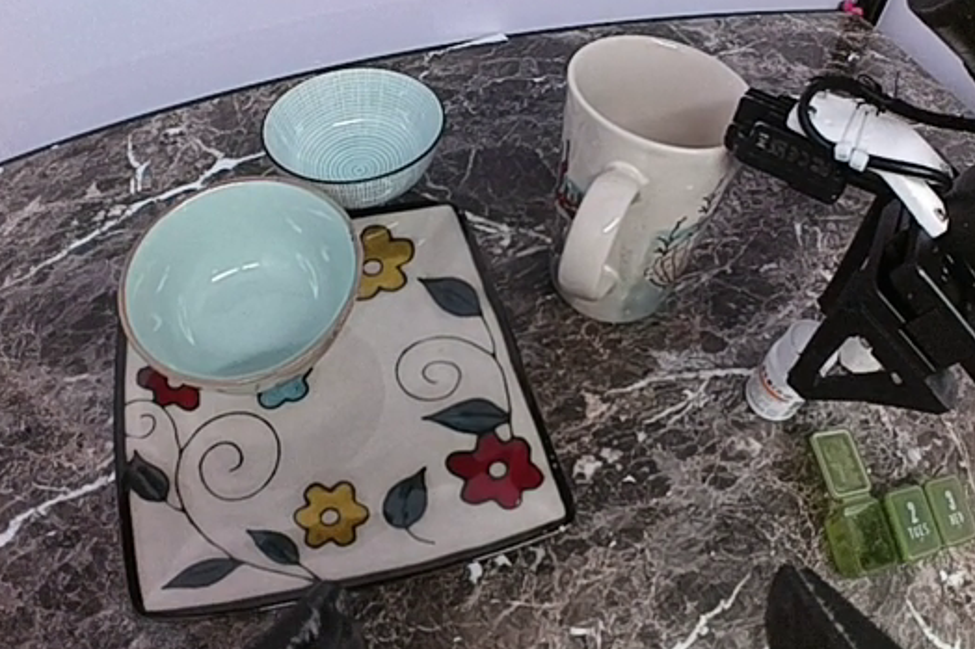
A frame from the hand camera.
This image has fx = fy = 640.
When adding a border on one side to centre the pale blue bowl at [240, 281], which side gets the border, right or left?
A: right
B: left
B
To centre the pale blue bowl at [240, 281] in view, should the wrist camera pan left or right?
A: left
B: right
A
